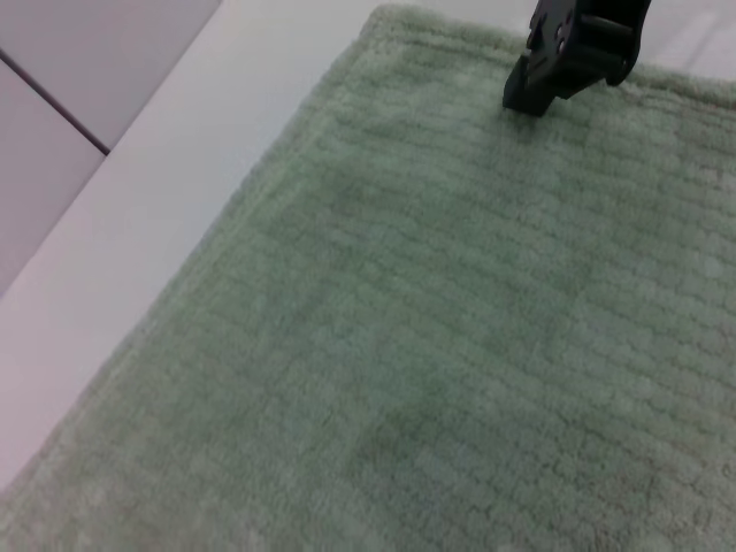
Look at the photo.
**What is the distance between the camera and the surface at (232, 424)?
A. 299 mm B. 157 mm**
A

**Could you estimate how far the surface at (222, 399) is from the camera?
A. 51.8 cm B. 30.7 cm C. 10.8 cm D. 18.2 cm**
B

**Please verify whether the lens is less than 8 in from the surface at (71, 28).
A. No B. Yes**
A

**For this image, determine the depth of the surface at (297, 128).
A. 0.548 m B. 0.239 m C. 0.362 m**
C

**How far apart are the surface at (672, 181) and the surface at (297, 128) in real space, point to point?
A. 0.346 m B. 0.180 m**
B

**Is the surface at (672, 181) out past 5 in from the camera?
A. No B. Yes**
B

